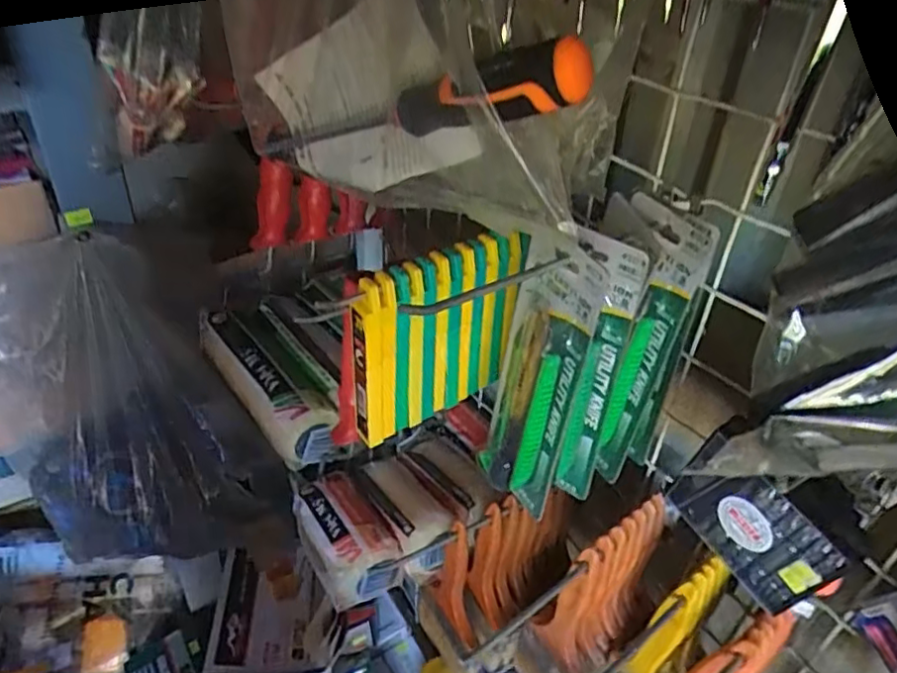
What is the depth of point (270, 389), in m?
0.601
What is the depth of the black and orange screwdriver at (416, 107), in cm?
35.3
